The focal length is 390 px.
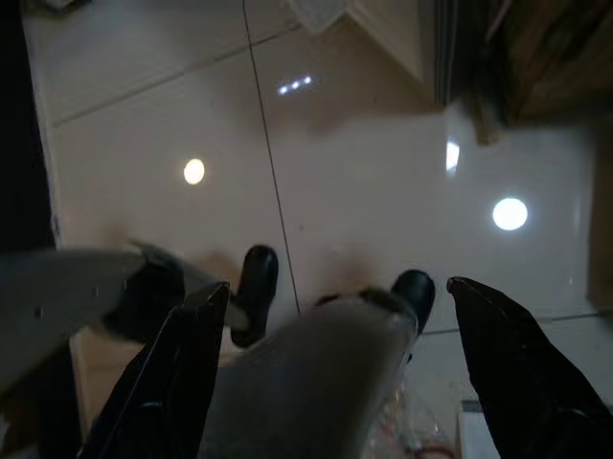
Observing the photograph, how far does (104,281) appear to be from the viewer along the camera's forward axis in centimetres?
29.7

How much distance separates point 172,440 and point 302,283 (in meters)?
0.595

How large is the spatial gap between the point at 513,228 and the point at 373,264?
0.213m

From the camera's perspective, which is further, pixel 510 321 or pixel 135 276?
pixel 135 276

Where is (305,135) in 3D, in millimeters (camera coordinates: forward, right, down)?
(679, -3, -155)

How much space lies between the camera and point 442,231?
0.593 meters

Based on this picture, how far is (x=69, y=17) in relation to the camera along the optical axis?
2.954ft

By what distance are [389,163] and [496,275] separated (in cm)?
23.4

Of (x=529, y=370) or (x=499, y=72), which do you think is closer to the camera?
(x=529, y=370)

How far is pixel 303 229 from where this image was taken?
66.9 cm

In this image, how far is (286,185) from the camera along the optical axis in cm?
68.5

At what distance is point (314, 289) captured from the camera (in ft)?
2.140

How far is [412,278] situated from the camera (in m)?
0.588

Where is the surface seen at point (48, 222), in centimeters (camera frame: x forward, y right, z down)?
(90.6, -60.6, -0.3)

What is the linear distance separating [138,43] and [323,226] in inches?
23.01

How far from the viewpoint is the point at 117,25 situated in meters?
0.855

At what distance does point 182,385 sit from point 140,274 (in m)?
0.284

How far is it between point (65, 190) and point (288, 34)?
57.8cm

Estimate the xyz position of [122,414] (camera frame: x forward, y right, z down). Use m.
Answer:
(0.064, -0.031, 0.032)

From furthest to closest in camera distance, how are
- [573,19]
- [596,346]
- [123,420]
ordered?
[596,346]
[573,19]
[123,420]

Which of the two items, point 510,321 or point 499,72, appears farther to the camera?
point 499,72

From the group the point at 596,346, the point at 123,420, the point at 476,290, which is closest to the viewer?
the point at 123,420

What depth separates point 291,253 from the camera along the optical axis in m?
0.671
